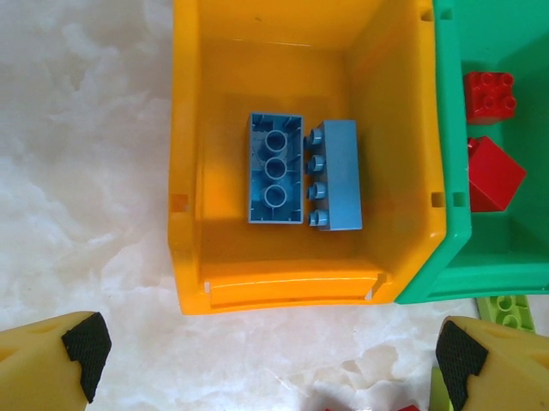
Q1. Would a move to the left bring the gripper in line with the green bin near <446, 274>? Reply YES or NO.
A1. NO

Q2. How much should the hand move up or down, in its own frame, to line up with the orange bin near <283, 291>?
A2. 4.5 centimeters down

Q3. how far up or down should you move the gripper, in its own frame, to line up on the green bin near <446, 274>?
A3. 4.3 centimeters down

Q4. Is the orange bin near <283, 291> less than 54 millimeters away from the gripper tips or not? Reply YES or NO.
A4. NO

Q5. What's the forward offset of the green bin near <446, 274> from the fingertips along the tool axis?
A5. 8.3 centimeters

